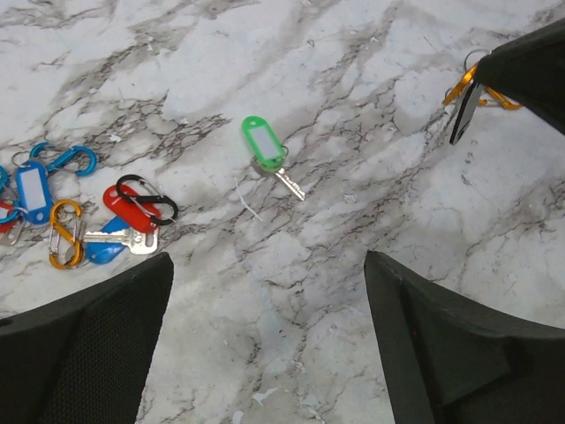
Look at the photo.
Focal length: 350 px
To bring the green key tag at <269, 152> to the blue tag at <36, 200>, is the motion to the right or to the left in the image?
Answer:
left
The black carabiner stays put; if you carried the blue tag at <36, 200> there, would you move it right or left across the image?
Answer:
right
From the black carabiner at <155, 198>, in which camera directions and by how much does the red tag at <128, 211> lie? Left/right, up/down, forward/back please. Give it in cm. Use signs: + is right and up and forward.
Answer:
-1.8, -1.0, -0.6
